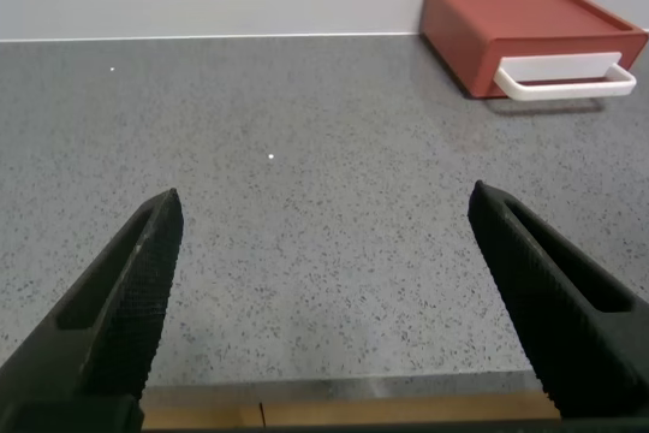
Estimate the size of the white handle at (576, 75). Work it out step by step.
True size ≈ 15.6 cm
Edge pixels: (494, 80), (630, 73)
Size in pixels = √((630 - 494)² + (80 - 73)²) = 136 px
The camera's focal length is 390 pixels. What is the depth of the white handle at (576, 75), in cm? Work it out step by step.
Distance = focal length · true size / size in pixels = 390 · 15.6 / 136 = 44.7 cm
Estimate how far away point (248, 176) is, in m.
0.393
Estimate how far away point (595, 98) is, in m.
0.501
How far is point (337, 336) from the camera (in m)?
0.274
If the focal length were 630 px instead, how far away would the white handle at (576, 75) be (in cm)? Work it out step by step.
Distance = focal length · true size / size in pixels = 630 · 15.6 / 136 = 72.3 cm
